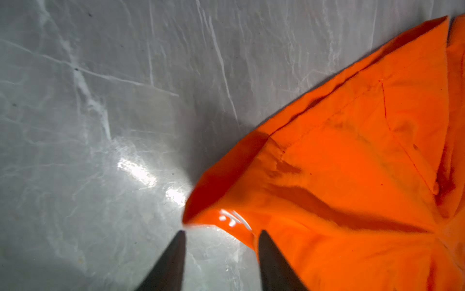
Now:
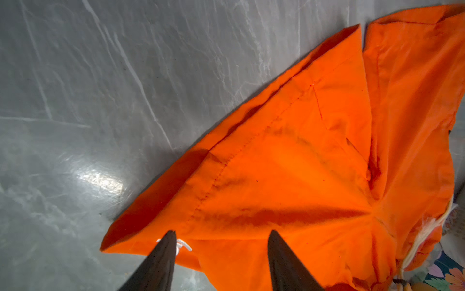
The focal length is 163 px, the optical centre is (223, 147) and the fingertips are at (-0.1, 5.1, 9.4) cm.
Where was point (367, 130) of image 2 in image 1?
[440, 136]
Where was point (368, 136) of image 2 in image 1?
[440, 143]
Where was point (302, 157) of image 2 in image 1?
[360, 155]
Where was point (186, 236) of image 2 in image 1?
[247, 215]
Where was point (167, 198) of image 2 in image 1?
[232, 176]
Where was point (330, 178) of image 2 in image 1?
[390, 184]
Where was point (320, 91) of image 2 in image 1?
[389, 87]
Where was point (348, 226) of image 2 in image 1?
[404, 242]
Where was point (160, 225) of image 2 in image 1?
[226, 202]
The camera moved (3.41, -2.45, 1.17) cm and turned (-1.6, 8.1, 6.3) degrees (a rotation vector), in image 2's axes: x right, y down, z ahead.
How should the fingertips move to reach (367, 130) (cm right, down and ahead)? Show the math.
Match in image 1: (440, 136)
Lens distortion: small
With the camera's turn undone = (440, 136) rotated by (1.6, -8.1, -6.3) degrees = (384, 114)
Parallax in x = 384 - 367 = 17 px
Pixels from centre = 384 - 223 = 161 px
Depth = (focal length · move right - pixels from centre · move ahead) / parallax = (163 · 3.41 - 161 · 1.17) / 17 = (555.83 - 188.37) / 17 = 367.46 / 17 = 21.6 cm
Right of the camera ≈ 19.3 cm
Down from the camera ≈ -2.1 cm
Offset = (right, down, depth) - fingertips = (19.3, -2.1, 21.6) - (-0.1, 5.1, 9.4) = (19.4, -7.2, 12.2) cm
Between the fingers? no
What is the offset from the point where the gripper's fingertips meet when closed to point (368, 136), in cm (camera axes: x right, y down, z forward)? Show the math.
Match in image 1: (440, 143)
Lens distortion: small
With the camera's turn undone = (440, 143) rotated by (1.6, -8.1, -6.3) degrees = (385, 120)
Parallax in x = 385 - 368 = 17 px
Pixels from centre = 385 - 223 = 162 px
Depth = (focal length · move right - pixels from centre · move ahead) / parallax = (163 · 3.41 - 162 · 1.17) / 17 = (555.83 - 189.54) / 17 = 366.29 / 17 = 21.5 cm
Right of the camera ≈ 19.3 cm
Down from the camera ≈ -1.4 cm
Offset = (right, down, depth) - fingertips = (19.3, -1.4, 21.5) - (-0.1, 5.1, 9.4) = (19.4, -6.5, 12.1) cm
Between the fingers? no
